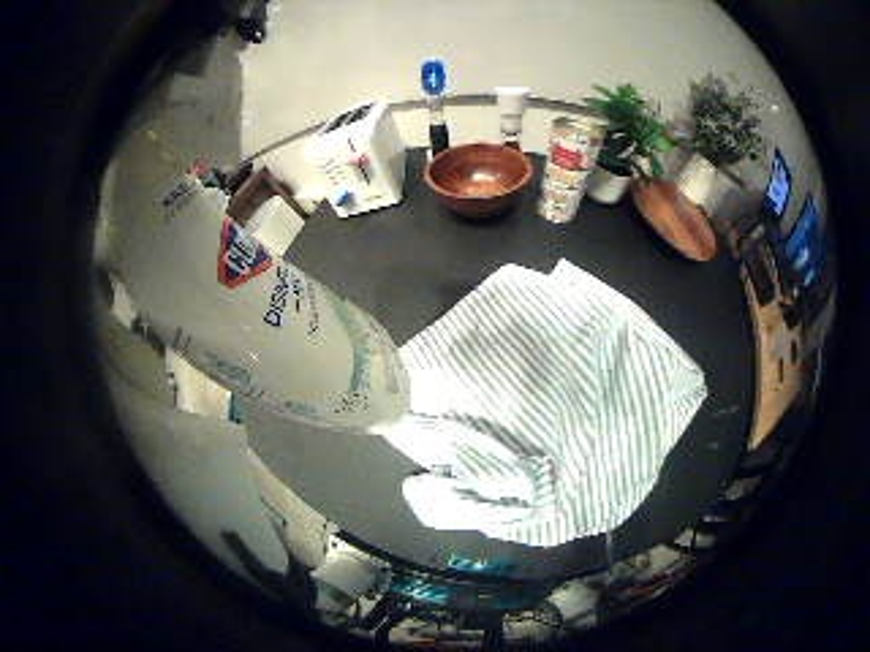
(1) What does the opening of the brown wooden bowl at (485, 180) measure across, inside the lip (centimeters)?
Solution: 17.2 cm.
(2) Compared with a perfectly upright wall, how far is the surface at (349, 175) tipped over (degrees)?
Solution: 2 degrees.
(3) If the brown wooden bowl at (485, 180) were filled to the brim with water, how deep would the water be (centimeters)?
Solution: 7.8 cm.
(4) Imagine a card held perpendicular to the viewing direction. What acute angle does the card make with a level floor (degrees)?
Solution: 20 degrees.
